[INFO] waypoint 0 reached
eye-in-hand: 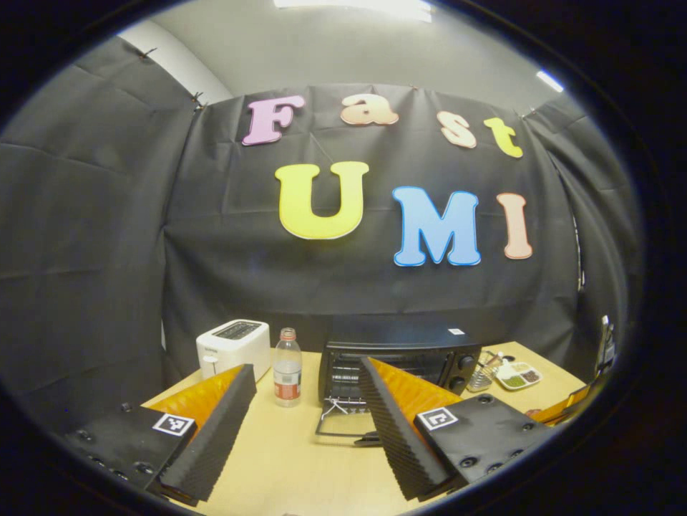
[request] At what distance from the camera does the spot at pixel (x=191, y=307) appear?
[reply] 777 mm.
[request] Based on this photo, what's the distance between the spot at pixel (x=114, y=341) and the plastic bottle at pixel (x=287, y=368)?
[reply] 646 mm.
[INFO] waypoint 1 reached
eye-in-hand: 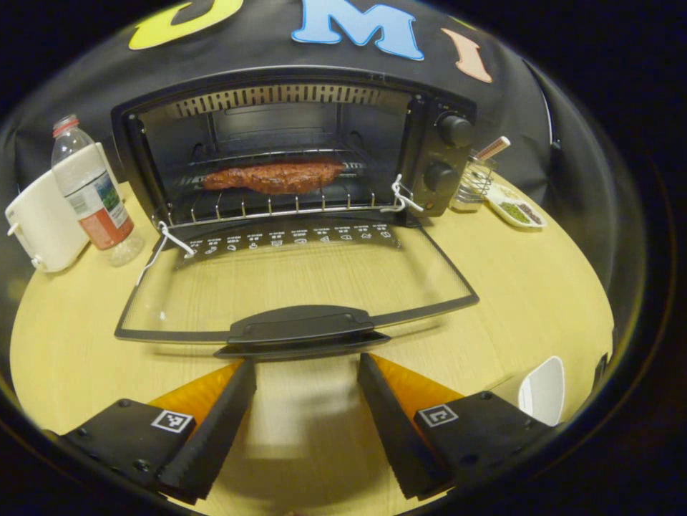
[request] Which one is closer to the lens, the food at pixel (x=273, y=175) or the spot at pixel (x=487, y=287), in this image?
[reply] The food at pixel (x=273, y=175).
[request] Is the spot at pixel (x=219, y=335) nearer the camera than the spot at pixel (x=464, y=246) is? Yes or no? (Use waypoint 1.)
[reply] Yes.
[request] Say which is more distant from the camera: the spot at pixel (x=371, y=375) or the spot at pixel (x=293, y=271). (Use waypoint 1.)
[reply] The spot at pixel (x=293, y=271).
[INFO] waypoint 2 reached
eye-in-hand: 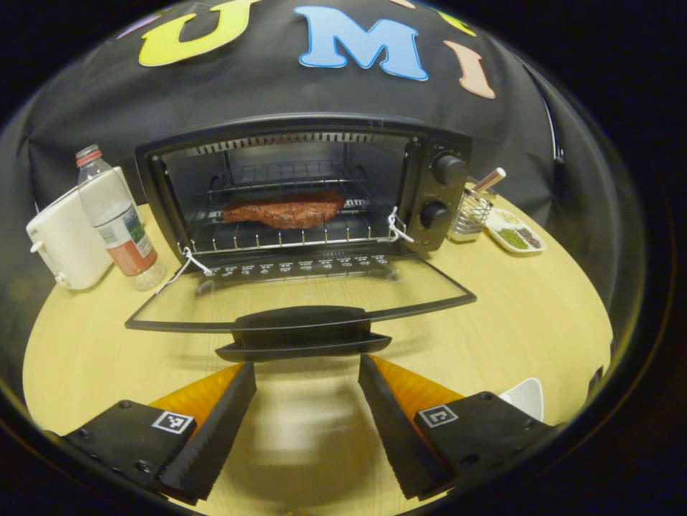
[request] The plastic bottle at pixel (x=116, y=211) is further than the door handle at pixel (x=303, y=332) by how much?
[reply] 38 mm.
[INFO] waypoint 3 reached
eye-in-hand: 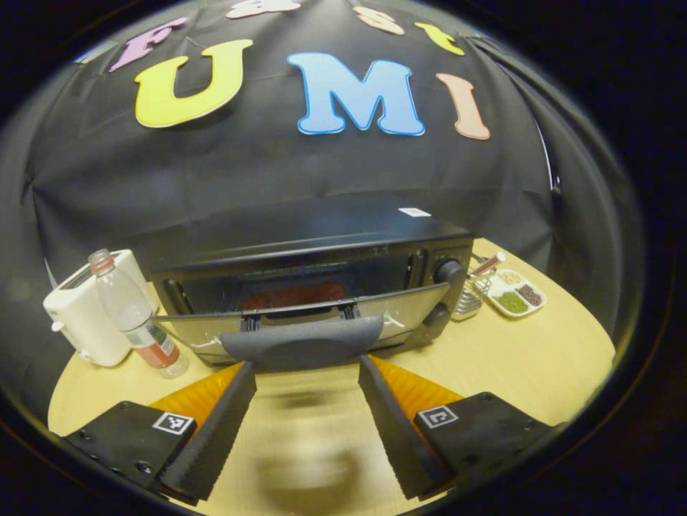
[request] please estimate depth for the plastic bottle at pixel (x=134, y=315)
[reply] 175 mm.
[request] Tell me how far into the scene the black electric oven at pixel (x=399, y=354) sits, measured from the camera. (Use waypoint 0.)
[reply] 425 mm.
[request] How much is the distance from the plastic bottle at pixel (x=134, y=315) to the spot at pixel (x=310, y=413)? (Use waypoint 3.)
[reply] 251 mm.
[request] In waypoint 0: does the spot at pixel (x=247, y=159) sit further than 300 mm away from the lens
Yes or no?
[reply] Yes.
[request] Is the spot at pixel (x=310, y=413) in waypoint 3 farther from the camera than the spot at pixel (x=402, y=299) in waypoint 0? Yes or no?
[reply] No.
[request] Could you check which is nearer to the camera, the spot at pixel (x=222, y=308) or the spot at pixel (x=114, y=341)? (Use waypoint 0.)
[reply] The spot at pixel (x=114, y=341).
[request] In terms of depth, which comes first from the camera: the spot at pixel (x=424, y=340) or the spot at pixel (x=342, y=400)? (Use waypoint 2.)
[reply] The spot at pixel (x=342, y=400).
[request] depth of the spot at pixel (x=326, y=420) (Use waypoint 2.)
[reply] 144 mm.
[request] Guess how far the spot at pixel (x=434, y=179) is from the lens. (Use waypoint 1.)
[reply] 222 mm.
